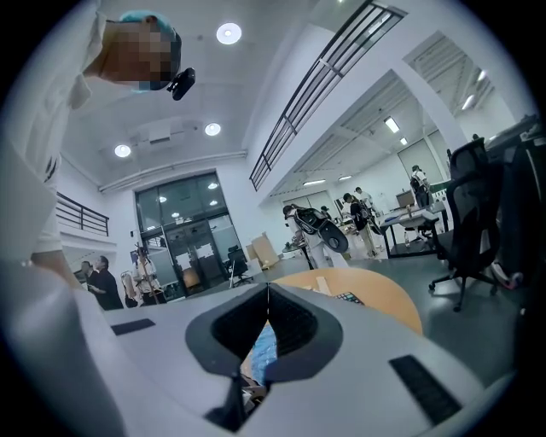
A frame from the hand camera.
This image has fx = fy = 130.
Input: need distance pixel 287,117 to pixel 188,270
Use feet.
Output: 17.0
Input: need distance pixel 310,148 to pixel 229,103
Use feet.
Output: 9.9
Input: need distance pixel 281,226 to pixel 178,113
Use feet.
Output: 16.5
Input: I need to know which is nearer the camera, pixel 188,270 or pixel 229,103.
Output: pixel 229,103
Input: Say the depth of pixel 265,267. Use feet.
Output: 13.0
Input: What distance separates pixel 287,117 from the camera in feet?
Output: 8.1
